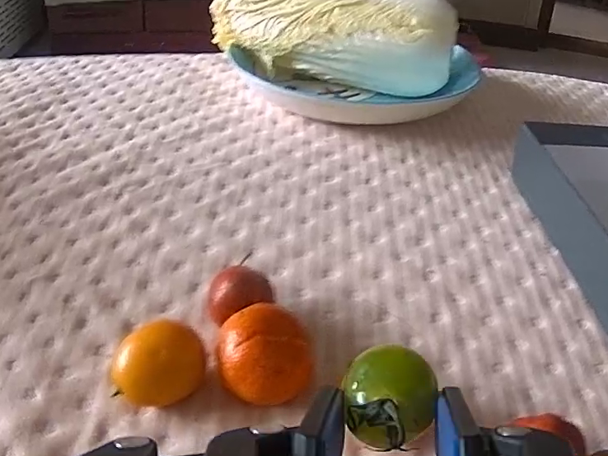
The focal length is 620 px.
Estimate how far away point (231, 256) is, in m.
0.31
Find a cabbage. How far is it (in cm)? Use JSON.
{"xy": [339, 37], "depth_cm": 43.7}
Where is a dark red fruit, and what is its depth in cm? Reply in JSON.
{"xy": [238, 293], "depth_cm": 25.0}
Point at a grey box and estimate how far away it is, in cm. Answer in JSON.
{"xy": [599, 235], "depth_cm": 29.5}
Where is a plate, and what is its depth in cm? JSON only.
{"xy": [459, 91], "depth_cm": 43.9}
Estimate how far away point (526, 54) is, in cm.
219.7
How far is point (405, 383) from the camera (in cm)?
15.0
